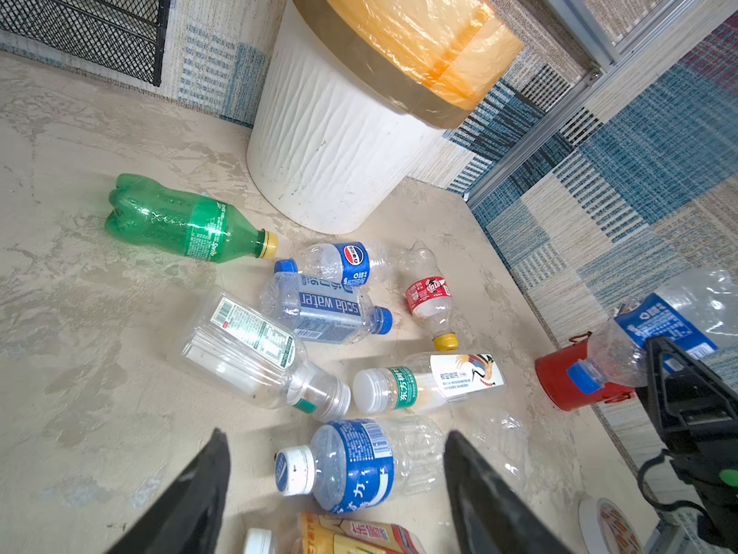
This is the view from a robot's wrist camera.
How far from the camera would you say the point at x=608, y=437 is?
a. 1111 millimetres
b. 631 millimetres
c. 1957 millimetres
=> b.
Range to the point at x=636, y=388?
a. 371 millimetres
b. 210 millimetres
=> a.
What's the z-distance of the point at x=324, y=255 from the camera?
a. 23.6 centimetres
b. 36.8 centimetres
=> b.
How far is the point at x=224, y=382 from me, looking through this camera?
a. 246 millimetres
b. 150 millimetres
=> a.
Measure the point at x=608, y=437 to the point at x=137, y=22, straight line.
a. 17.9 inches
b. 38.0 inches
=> b.
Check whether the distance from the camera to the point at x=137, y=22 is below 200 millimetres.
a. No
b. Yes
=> a.
